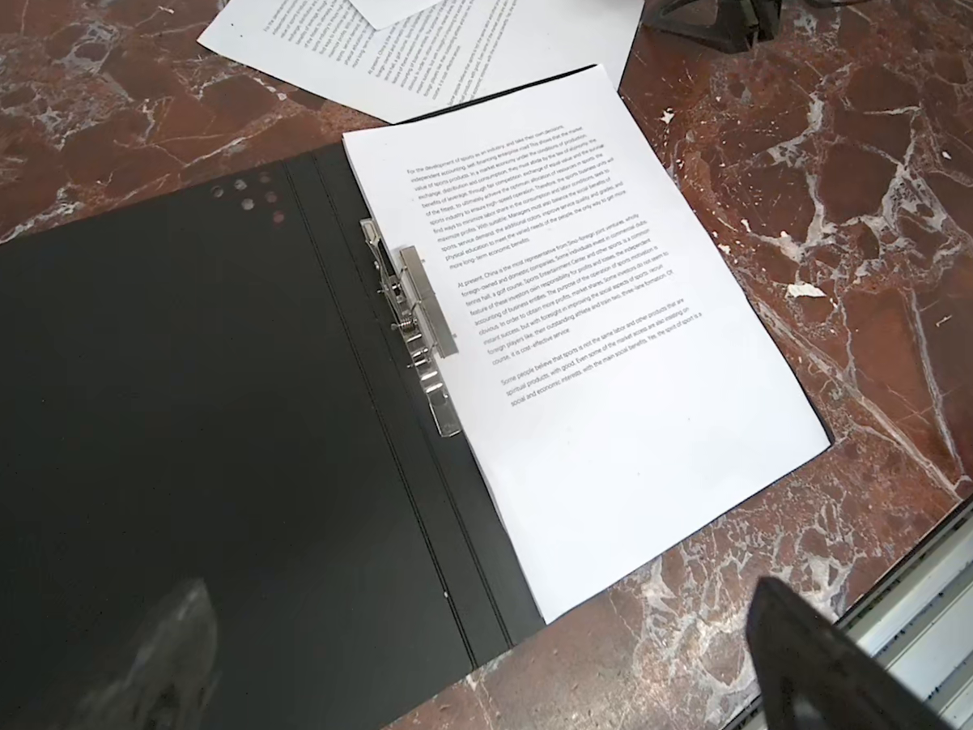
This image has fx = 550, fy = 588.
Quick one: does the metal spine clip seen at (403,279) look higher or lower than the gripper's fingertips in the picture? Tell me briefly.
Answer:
In the picture, the metal spine clip seen at (403,279) appears higher than the gripper's fingertips.
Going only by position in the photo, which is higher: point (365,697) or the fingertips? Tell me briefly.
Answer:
In the photo, the fingertips appear higher than point (365,697).
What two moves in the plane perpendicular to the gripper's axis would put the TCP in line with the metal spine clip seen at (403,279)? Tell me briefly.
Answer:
It's 1.7 inches to the left and 2.1 inches down.
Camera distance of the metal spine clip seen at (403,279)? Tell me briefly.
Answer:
It's about 13.4 inches away.
